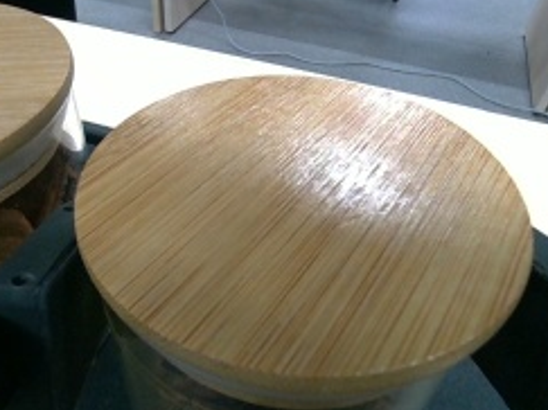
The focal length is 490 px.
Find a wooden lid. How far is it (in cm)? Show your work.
Pixel: (305, 230)
Opposite edges: (80, 242), (531, 242)
Size in pixels = 531 − 80 = 451 px
True size ≈ 5.4 cm
Depth = focal length × true size / size in pixels = 490 × 5.4 / 451 = 5.9 cm
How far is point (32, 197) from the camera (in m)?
0.10
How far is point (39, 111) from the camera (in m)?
0.09
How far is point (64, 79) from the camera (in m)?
0.10
